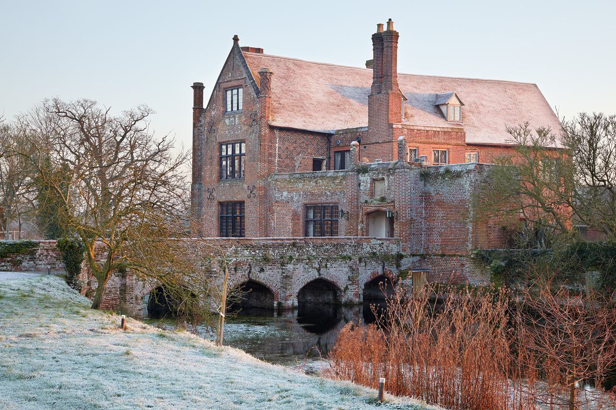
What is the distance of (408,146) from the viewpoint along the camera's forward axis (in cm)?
3162

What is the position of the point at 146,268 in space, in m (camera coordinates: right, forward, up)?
(-3.59, 14.73, -1.41)

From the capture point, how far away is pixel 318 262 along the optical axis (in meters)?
26.0

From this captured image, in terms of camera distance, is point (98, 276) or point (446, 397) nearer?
point (446, 397)

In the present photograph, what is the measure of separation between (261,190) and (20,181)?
510 inches

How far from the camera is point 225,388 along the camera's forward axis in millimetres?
9484

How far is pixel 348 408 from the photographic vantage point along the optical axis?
8703mm

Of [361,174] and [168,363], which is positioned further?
[361,174]

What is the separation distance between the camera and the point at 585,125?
21.5 meters

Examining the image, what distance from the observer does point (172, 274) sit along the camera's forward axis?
14.7 meters

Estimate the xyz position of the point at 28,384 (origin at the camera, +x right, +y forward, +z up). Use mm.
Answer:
(-3798, 9039, -2447)

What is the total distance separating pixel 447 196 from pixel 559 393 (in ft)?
56.8

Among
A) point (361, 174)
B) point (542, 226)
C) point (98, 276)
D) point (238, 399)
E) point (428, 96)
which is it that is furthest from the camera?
point (428, 96)

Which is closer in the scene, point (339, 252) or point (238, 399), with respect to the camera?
point (238, 399)

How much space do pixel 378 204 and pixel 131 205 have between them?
608 inches

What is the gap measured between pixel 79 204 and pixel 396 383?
12.8 meters

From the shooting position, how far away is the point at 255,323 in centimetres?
2241

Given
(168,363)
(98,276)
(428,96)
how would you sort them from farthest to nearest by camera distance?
(428,96)
(98,276)
(168,363)

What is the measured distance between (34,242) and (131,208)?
7.15 metres

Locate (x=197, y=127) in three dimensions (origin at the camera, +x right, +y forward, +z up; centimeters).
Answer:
(-583, 3509, 409)

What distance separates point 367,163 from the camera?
29.3m

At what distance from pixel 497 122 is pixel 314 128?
10.2m

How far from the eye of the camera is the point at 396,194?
28.2 m
